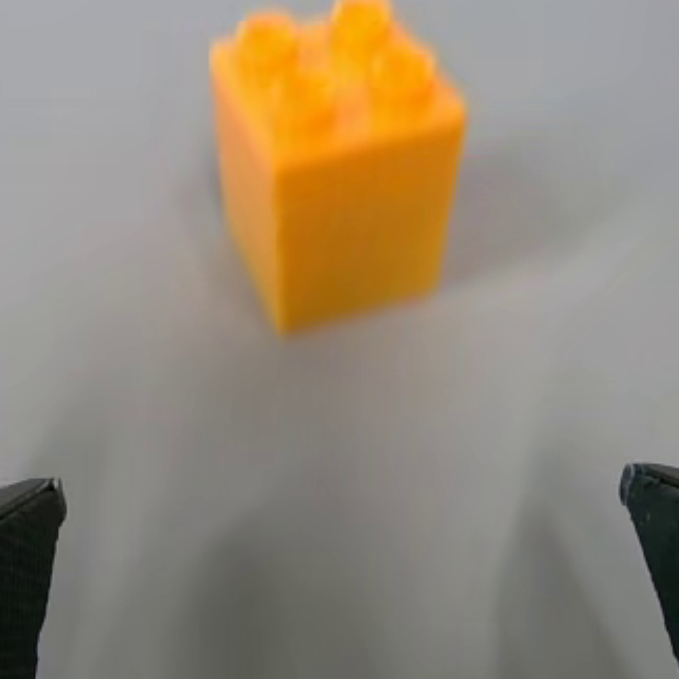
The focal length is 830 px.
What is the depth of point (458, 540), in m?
0.128
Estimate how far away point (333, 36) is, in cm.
13.1
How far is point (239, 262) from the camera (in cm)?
16.0
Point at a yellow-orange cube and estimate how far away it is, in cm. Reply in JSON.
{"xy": [339, 111], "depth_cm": 12.6}
